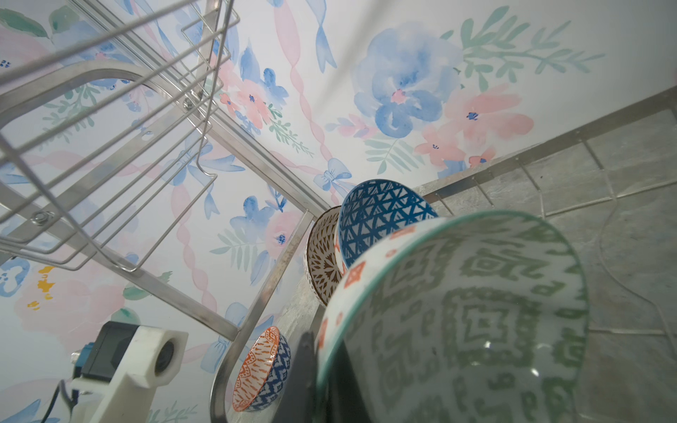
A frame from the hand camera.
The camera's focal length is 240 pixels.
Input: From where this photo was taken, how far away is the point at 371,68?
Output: 33.5 centimetres
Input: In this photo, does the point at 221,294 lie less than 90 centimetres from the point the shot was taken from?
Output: yes
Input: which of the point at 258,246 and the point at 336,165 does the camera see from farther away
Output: the point at 258,246
